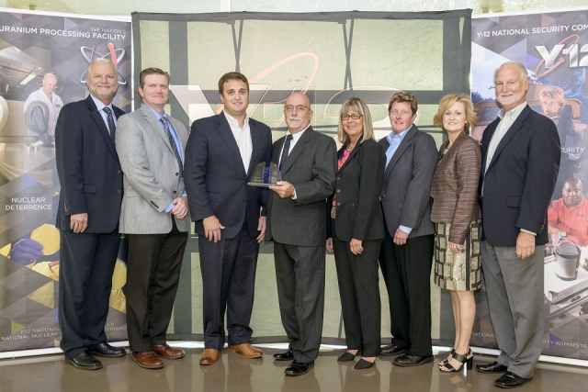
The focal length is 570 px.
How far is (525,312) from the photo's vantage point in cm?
380

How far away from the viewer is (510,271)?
3811 millimetres

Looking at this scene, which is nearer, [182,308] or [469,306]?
[469,306]

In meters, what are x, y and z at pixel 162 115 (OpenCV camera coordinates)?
(-0.99, -0.61, 4.25)

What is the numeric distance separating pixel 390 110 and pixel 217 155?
1338mm

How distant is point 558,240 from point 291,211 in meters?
2.13

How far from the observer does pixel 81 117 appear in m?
4.09

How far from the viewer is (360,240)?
3926mm

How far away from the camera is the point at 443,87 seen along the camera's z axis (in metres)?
4.71

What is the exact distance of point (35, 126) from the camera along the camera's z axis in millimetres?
4453

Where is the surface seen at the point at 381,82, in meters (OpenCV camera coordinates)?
(0.74, -0.96, 4.78)

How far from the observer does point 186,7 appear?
16.0ft

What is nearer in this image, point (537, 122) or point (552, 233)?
point (537, 122)

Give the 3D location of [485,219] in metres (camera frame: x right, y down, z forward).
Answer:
(1.31, 0.16, 3.86)

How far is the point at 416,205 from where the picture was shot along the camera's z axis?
3984 millimetres

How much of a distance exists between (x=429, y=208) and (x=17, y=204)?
318 cm

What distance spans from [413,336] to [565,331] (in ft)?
4.04

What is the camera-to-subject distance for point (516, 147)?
3.74m

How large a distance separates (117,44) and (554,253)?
12.8ft

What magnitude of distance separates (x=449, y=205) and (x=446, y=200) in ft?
0.13

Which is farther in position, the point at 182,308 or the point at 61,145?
the point at 182,308
